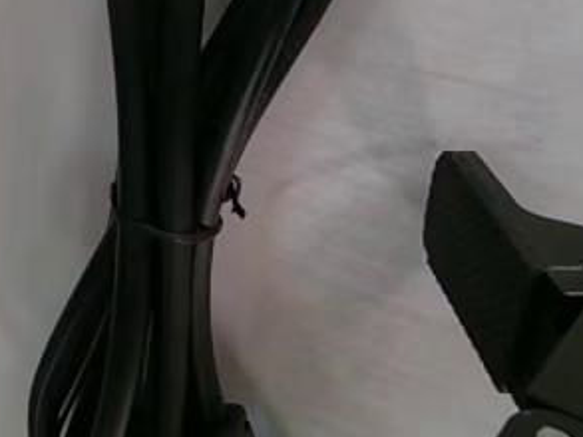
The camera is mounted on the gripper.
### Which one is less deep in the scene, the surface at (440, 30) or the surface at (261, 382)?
the surface at (440, 30)

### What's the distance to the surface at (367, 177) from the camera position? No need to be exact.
18 cm

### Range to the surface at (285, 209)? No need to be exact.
18 cm

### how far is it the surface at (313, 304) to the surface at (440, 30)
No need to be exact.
6 cm

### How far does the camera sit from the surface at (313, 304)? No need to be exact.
19 cm

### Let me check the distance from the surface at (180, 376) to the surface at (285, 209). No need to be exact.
4 cm

